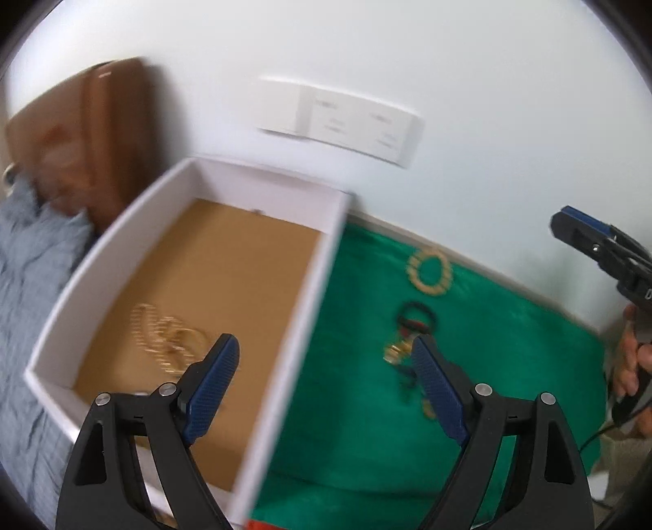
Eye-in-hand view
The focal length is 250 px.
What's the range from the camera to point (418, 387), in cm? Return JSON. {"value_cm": 32.4}
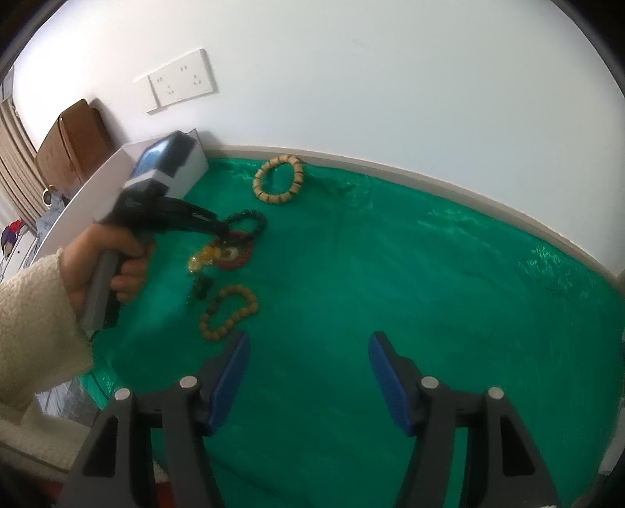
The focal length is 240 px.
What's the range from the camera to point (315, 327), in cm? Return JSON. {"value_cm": 25.7}
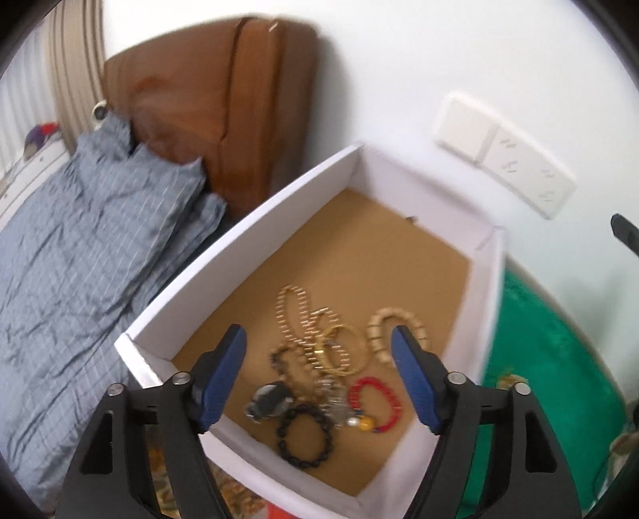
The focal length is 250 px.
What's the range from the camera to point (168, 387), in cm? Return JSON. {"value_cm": 6.6}
